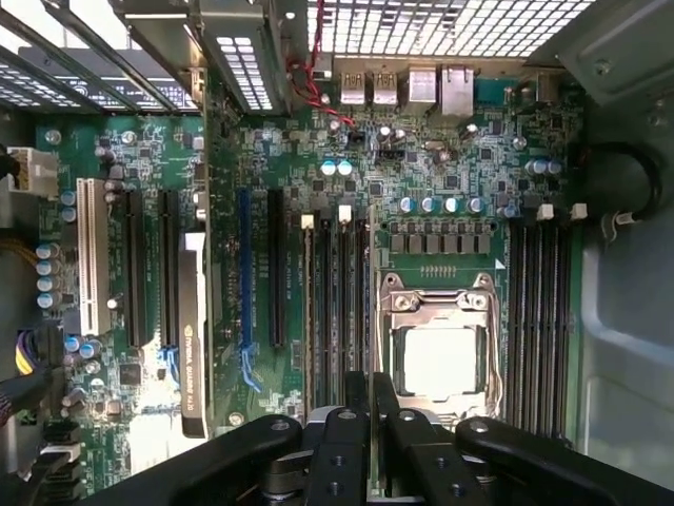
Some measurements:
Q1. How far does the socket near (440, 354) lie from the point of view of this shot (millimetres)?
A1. About 244 mm.

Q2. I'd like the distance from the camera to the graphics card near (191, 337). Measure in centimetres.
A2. About 17.4 cm.

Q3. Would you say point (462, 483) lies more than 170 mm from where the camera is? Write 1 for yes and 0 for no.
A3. 0

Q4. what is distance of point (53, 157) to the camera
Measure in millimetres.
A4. About 229 mm.

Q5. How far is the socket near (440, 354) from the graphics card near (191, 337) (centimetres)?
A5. About 14.3 cm.

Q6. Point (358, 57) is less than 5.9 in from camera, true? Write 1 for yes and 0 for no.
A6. 0

